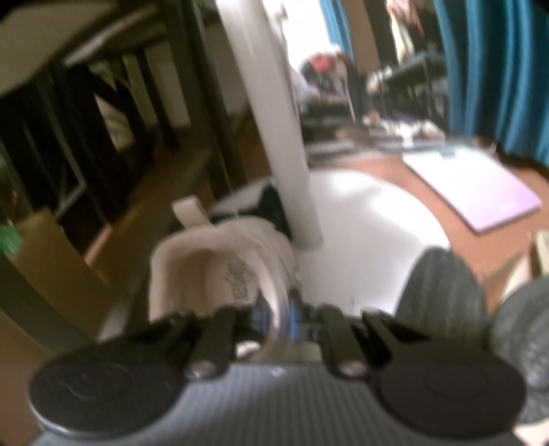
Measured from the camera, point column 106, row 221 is 20.2 in away.
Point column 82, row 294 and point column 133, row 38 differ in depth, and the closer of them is point column 82, row 294.
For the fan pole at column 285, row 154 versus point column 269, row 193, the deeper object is point column 269, row 193.
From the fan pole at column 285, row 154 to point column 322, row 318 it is 6.8 in.
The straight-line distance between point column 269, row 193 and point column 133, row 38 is 21.4 in.
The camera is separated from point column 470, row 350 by 2.2 in.
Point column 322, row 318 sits 3.8 in from the camera.
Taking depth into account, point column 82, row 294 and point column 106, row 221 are 16.1 in apart.
